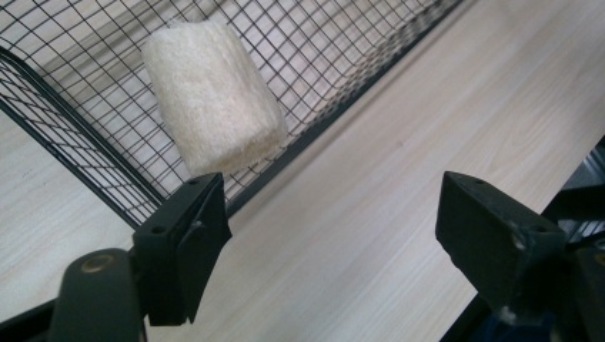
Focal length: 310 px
Ignore everything else; how wide is the loofah sponge (metres)? Reply in plain English. Around 0.057 metres across.
What is the longest measurement of the loofah sponge (metres)? Reply in plain English. Roughly 0.081 metres.
What depth does the camera see the loofah sponge at (metres)? Reply in plain English. 0.157 metres or so.
